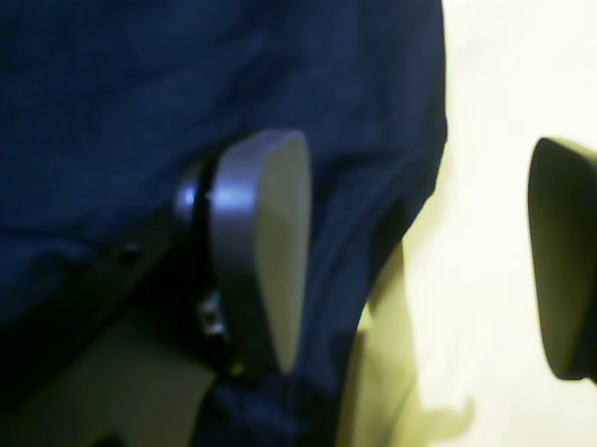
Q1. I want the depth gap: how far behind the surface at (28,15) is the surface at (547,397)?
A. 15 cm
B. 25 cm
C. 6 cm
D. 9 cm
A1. D

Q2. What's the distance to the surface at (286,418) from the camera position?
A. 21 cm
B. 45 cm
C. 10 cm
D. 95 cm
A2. A

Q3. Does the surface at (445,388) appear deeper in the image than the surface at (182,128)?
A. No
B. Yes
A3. B

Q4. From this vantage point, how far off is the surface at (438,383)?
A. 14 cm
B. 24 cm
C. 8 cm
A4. B

